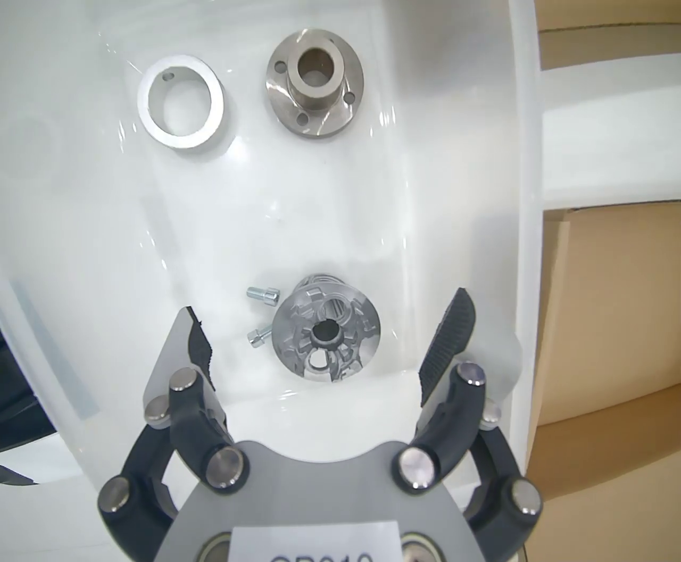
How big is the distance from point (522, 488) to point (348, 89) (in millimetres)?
196

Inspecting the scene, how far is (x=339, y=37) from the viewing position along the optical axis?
143 millimetres

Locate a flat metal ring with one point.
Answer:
(180, 110)

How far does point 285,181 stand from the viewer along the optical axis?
0.174 metres

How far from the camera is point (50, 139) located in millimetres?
157

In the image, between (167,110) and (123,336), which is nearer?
(167,110)

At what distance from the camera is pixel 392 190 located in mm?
179

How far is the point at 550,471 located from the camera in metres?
0.202

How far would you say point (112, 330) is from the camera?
0.188 m

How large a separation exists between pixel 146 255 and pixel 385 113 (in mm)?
189

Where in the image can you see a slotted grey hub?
(325, 332)

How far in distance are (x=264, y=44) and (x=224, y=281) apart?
0.156 m

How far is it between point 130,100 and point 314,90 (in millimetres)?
114

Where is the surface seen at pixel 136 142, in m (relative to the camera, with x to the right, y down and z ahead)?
(-0.121, -0.085, 0.160)

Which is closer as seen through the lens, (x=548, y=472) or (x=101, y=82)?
(x=101, y=82)

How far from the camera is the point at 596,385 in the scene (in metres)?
0.237

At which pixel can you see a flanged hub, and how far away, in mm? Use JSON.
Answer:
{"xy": [314, 90], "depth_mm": 141}

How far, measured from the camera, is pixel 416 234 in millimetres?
187

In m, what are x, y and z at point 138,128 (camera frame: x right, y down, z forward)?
(-0.119, -0.093, 0.157)

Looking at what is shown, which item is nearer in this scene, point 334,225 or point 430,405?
point 430,405
